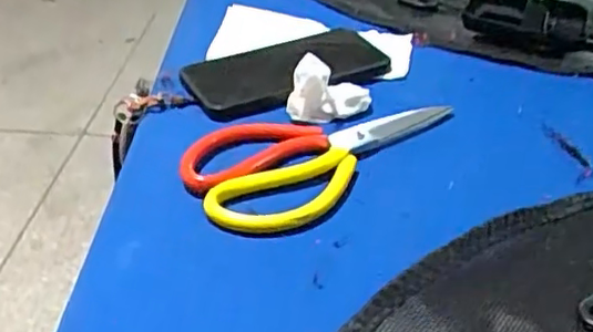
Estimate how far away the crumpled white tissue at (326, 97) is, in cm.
51.6
